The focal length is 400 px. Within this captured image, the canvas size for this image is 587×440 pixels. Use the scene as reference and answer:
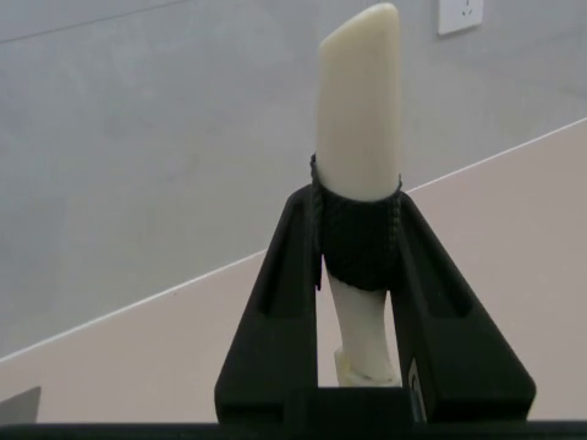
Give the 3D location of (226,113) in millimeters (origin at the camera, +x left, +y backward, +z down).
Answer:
(93, -581, -152)

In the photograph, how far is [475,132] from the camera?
77.5cm

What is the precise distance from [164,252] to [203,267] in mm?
68

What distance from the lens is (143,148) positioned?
56.1 centimetres

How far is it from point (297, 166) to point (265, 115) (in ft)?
0.324

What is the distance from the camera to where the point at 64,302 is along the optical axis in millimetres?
609

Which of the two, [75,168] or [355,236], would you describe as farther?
[75,168]

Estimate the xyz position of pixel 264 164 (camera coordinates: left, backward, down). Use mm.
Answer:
(43, -635, -87)

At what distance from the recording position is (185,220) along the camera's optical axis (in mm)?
625

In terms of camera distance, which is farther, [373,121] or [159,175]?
[159,175]

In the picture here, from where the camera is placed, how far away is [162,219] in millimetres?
610

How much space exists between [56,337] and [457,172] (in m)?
0.757

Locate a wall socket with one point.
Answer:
(459, 15)

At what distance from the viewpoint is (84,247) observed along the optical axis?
23.12 inches

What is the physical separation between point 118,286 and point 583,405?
0.630 meters

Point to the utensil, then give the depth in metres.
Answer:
(357, 110), 0.082 metres

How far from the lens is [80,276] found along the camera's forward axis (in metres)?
0.602

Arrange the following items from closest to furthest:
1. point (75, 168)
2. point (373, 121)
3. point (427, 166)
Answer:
point (373, 121) < point (75, 168) < point (427, 166)

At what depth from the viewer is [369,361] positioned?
0.381ft
